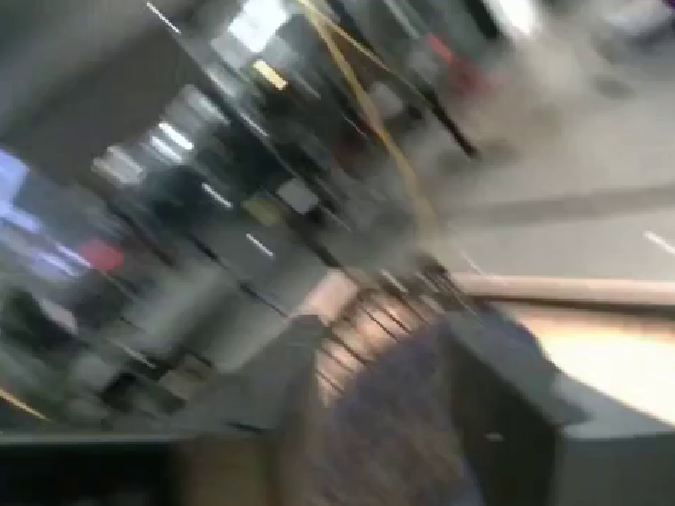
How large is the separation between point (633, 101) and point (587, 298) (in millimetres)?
2380

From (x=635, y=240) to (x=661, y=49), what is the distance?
61.01 inches

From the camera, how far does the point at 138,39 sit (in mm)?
2998

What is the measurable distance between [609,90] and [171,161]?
267.5 centimetres

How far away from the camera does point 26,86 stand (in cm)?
282.3

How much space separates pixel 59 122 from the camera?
2910mm

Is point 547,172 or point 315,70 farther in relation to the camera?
point 315,70

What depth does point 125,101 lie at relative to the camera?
3.013 metres

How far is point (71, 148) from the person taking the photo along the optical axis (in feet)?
9.668

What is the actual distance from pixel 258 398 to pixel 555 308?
1.576ft

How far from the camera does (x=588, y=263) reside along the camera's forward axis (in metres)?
1.717

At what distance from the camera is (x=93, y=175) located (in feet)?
9.852

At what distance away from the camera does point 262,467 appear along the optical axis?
56mm

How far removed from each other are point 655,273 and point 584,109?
4.629 feet

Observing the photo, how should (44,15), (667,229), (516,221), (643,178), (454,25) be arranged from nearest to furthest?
(667,229) < (643,178) < (516,221) < (44,15) < (454,25)

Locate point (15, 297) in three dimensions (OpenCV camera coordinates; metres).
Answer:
(-2.036, 0.279, 2.941)

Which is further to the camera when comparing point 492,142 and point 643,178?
point 492,142

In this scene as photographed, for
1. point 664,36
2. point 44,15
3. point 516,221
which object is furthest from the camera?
point 44,15

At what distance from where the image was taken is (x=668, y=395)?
350mm

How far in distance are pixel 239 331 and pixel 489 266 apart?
77.68 inches

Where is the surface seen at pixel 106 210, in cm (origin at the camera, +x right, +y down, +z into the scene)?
(-150.9, -27.8, 304.6)

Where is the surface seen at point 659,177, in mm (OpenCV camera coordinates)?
(1269, -298, 1810)

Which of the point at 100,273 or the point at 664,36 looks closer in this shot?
the point at 664,36
